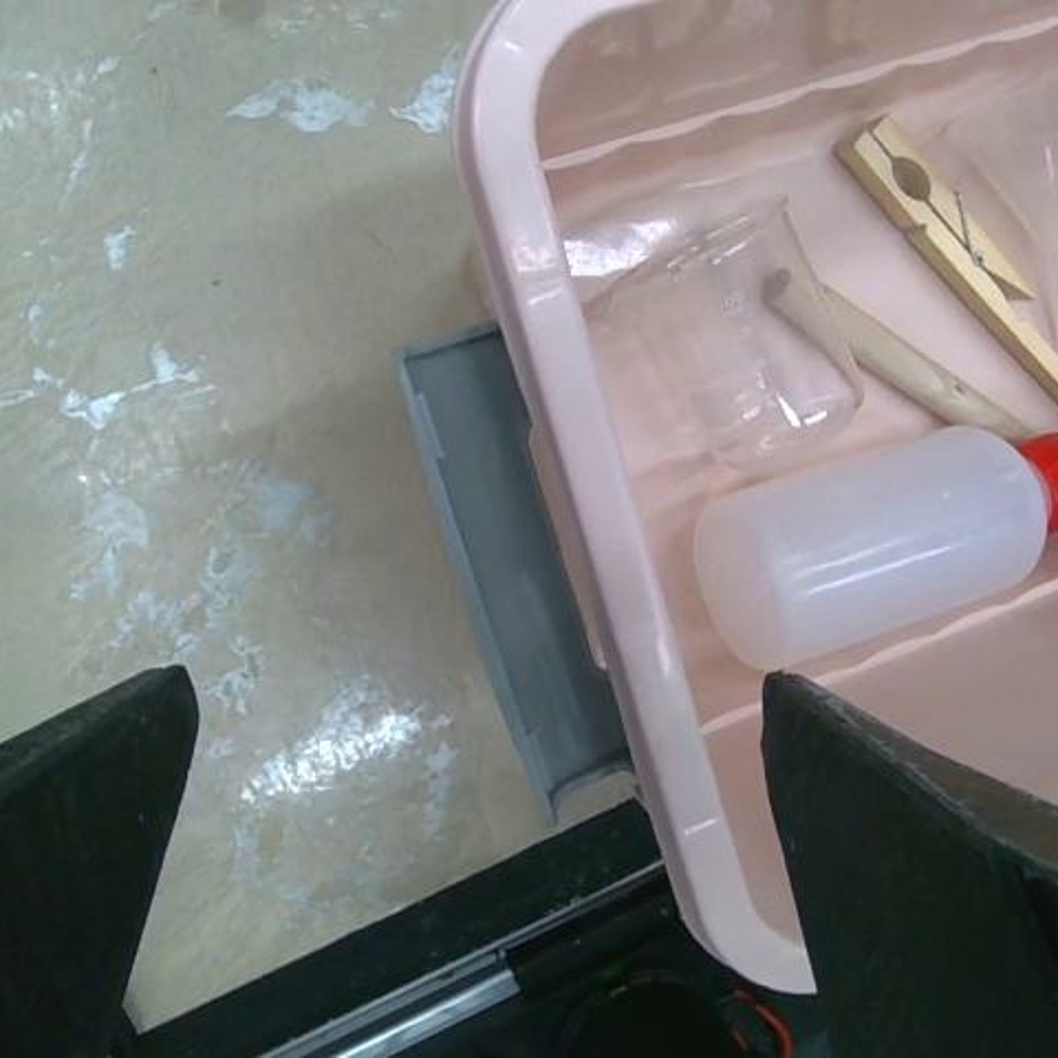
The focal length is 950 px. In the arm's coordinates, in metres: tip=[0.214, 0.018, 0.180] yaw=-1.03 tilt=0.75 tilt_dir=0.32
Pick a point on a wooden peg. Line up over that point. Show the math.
Wooden peg: at (997, 287)
Where the gripper would land: (395, 550)
Error right in the image ≈ 0.215 m
Error up in the image ≈ 0.092 m
Image right, in the arm's axes = (cos(yaw), sin(yaw)) = (cos(-1.03), sin(-1.03)) = (0.515, -0.857)
Image up, in the arm's axes = (-sin(yaw), cos(yaw)) = (0.857, 0.515)
Move = error right · image right + error up · image up = 0.215 · (0.515, -0.857) + 0.092 · (0.857, 0.515) = (0.190, -0.137) m
Goal = tip + move = (0.214, 0.018) + (0.190, -0.137) = (0.404, -0.119) m
Distance to move = √(0.190² + (-0.137)²) = 0.234 m
Lined up to begin with (within 0.02 m)? 0.234 ≥ 0.02, so no
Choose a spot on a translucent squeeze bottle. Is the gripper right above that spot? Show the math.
Translucent squeeze bottle: at (865, 547)
Where the gripper would land: (395, 550)
Error right in the image ≈ 0.138 m
Error up in the image ≈ 0.005 m
Image right, in the arm's axes = (cos(yaw), sin(yaw)) = (cos(-1.03), sin(-1.03)) = (0.515, -0.857)
Image up, in the arm's axes = (-sin(yaw), cos(yaw)) = (0.857, 0.515)
Move = error right · image right + error up · image up = 0.138 · (0.515, -0.857) + 0.005 · (0.857, 0.515) = (0.075, -0.116) m
Goal = tip + move = (0.214, 0.018) + (0.075, -0.116) = (0.289, -0.098) m
Distance to move = √(0.075² + (-0.116)²) = 0.138 m
Lined up (within 0.02 m)? 0.138 ≥ 0.02, so no
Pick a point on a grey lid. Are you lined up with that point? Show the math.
Grey lid: at (490, 552)
Where the gripper would land: (395, 550)
Error right in the image ≈ 0.009 m
Error up in the image ≈ 0.015 m
Image right, in the arm's axes = (cos(yaw), sin(yaw)) = (cos(-1.03), sin(-1.03)) = (0.515, -0.857)
Image up, in the arm's axes = (-sin(yaw), cos(yaw)) = (0.857, 0.515)
Move = error right · image right + error up · image up = 0.009 · (0.515, -0.857) + 0.015 · (0.857, 0.515) = (0.017, 0.000) m
Goal = tip + move = (0.214, 0.018) + (0.017, 0.000) = (0.231, 0.018) m
Distance to move = √(0.017² + 0.000²) = 0.017 m
Lined up (within 0.02 m)? 0.017 < 0.02, so yes
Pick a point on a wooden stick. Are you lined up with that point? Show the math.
Wooden stick: at (898, 364)
Where the gripper would land: (395, 550)
Error right in the image ≈ 0.179 m
Error up in the image ≈ 0.064 m
Image right, in the arm's axes = (cos(yaw), sin(yaw)) = (cos(-1.03), sin(-1.03)) = (0.515, -0.857)
Image up, in the arm's axes = (-sin(yaw), cos(yaw)) = (0.857, 0.515)
Move = error right · image right + error up · image up = 0.179 · (0.515, -0.857) + 0.064 · (0.857, 0.515) = (0.147, -0.120) m
Goal = tip + move = (0.214, 0.018) + (0.147, -0.120) = (0.361, -0.102) m
Distance to move = √(0.147² + (-0.120)²) = 0.190 m
Lined up (within 0.02 m)? 0.190 ≥ 0.02, so no
